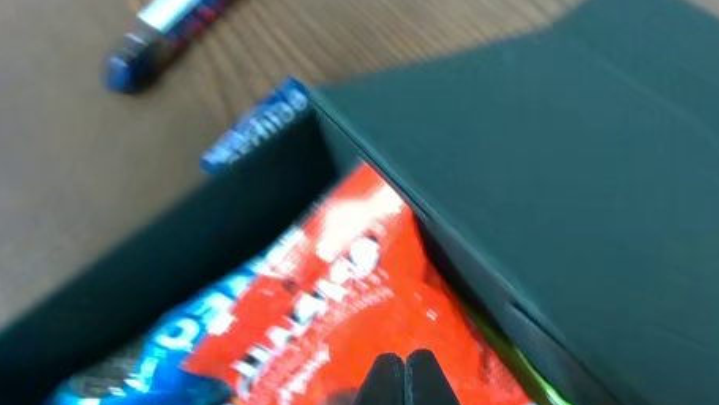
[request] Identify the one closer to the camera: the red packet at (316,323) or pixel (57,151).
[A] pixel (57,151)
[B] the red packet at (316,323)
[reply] [B] the red packet at (316,323)
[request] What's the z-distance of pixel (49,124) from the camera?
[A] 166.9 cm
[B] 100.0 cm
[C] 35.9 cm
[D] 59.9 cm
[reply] [C] 35.9 cm
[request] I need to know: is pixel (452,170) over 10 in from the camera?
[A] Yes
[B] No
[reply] [B] No
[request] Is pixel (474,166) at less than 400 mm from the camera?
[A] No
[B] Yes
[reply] [B] Yes
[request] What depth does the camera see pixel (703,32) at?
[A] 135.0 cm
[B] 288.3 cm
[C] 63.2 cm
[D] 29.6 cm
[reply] [D] 29.6 cm
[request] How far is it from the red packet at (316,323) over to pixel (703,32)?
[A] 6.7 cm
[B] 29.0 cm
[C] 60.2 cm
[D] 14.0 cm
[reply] [B] 29.0 cm
